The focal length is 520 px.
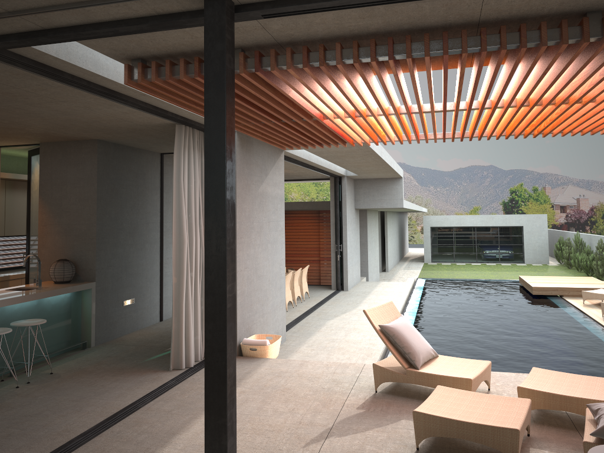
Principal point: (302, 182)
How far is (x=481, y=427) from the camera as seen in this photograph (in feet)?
12.4

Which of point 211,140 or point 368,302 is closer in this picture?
point 211,140

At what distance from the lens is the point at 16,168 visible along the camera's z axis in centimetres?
948

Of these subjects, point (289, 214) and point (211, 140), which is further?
point (289, 214)

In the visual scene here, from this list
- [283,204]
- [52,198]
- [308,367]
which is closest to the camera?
[308,367]

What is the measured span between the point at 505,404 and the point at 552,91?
260cm

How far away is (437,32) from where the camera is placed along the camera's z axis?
335 centimetres

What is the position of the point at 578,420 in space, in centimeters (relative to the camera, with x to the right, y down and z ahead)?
(242, 207, 455)

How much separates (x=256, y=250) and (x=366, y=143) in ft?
7.43

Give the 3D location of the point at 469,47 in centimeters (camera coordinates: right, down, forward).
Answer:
(103, -83, 320)

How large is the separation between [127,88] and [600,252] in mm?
21585

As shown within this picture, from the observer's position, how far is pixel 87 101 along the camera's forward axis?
5.14 meters

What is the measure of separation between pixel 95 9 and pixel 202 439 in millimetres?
3363

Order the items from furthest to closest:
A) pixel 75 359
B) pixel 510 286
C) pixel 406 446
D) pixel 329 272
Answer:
pixel 329 272
pixel 510 286
pixel 75 359
pixel 406 446

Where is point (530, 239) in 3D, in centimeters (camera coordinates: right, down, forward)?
(1290, 318, 2942)

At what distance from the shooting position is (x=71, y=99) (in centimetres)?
508

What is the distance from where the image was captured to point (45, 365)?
21.1ft

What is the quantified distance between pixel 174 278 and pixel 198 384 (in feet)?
4.16

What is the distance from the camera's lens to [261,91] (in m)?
4.22

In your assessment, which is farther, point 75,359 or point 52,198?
point 52,198

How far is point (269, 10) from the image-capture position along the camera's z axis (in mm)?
2844

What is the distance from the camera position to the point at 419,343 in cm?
541

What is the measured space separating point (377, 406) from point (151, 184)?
557 centimetres
